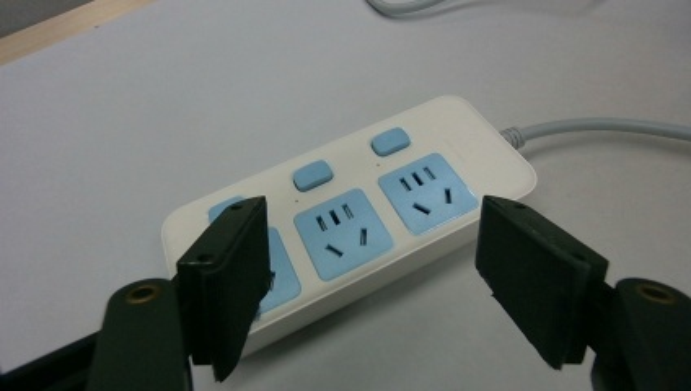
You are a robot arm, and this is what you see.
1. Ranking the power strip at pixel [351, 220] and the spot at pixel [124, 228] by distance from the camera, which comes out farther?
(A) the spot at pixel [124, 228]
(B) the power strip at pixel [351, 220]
(A) the spot at pixel [124, 228]
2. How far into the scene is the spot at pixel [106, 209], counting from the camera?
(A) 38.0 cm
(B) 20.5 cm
(B) 20.5 cm
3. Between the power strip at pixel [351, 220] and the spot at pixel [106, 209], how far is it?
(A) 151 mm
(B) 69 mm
(A) 151 mm
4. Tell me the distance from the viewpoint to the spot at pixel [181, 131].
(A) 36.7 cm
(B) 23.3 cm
(B) 23.3 cm
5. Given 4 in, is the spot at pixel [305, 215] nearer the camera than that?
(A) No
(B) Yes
(A) No
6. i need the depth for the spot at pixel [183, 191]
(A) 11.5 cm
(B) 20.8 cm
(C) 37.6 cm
(B) 20.8 cm
